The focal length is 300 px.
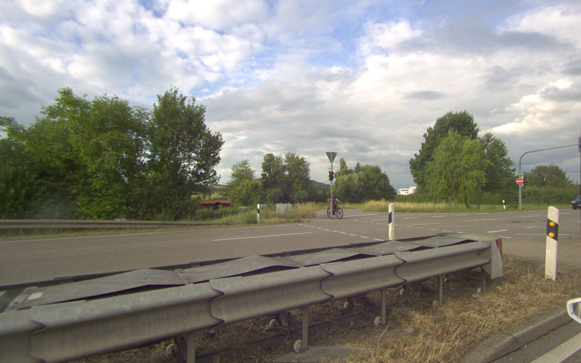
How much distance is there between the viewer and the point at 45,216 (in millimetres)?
13496

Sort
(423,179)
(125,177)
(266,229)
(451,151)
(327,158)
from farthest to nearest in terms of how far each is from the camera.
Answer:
(423,179) > (451,151) > (327,158) > (125,177) > (266,229)

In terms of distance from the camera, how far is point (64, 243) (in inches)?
358

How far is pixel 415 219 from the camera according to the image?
55.0ft

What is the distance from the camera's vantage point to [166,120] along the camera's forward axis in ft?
50.8

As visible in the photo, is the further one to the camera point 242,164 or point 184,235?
point 242,164

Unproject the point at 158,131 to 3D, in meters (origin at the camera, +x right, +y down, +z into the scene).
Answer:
(-6.59, -2.49, 14.63)

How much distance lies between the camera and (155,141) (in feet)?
48.5

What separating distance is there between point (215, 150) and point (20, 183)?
30.2ft

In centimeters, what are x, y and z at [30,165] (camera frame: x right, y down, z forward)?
(-1274, -84, 1445)

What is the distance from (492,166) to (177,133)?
3510 centimetres

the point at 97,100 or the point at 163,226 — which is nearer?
the point at 163,226

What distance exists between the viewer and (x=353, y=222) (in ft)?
50.3

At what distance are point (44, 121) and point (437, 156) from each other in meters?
33.8

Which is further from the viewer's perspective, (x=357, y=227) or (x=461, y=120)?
(x=461, y=120)

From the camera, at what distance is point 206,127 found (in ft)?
56.9

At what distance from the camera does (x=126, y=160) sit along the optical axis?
1476 centimetres

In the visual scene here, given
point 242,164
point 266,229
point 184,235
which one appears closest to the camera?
point 184,235

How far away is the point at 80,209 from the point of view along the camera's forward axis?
1403 cm

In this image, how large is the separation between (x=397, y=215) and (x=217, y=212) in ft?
51.9

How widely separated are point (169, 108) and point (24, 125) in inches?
296

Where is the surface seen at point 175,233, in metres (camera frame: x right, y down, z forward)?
(-4.53, 1.83, 11.47)

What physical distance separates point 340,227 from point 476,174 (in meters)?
26.9
